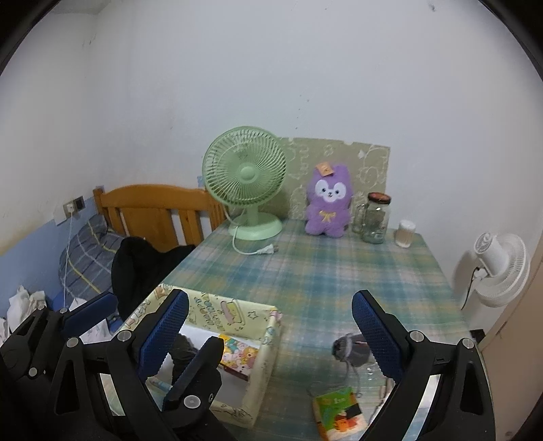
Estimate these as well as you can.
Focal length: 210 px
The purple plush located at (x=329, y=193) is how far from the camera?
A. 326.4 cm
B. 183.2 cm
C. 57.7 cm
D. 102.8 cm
C
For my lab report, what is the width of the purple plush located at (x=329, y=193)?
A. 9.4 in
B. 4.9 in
B
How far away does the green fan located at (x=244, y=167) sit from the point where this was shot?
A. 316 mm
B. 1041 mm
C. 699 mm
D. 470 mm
D
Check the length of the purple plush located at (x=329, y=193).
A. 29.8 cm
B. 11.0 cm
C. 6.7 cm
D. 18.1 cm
D
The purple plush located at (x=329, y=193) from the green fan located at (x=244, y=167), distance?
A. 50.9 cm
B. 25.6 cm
B
